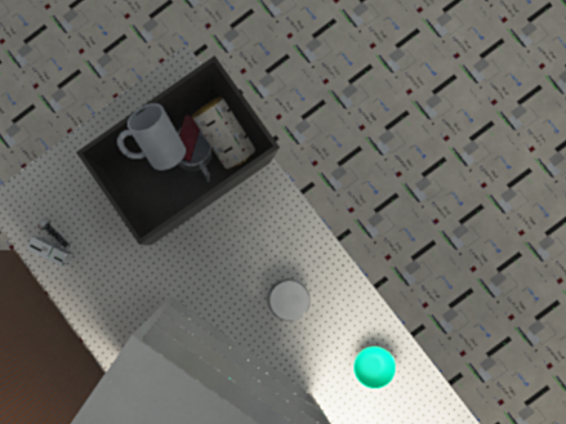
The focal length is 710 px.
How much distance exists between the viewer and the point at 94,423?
0.76 m

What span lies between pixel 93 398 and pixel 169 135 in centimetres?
57.0

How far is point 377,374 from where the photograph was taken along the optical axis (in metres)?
1.46

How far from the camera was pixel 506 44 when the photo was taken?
7.682 ft

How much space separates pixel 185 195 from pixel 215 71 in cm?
28.0

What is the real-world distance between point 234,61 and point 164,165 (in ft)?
3.58

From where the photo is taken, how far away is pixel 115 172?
1.43m

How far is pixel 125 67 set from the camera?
2226mm

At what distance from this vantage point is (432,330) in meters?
2.27

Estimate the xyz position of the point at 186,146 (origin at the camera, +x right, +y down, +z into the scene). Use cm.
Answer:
(-18.2, -12.5, 132.3)

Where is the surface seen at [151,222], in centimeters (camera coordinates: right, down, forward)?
(-27.0, 2.1, 143.4)

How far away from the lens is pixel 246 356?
143.0cm

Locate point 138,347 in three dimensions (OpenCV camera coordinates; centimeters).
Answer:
(-15.9, 15.0, 76.7)

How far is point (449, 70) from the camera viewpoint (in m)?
2.32

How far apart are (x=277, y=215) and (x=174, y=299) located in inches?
10.72

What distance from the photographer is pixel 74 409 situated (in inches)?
66.13
